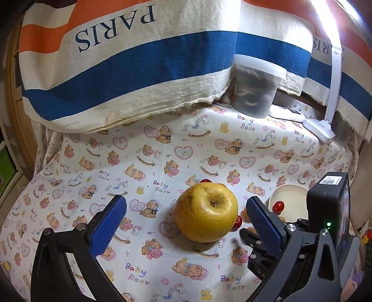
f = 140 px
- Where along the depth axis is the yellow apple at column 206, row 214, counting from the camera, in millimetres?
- 157 millimetres
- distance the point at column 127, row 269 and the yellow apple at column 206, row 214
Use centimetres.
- 13.7 centimetres
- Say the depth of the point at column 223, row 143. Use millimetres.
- 256 millimetres
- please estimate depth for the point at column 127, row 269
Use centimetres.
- 13.7 centimetres
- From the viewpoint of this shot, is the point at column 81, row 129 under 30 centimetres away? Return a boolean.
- True
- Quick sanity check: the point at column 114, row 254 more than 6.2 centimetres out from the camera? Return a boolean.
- True
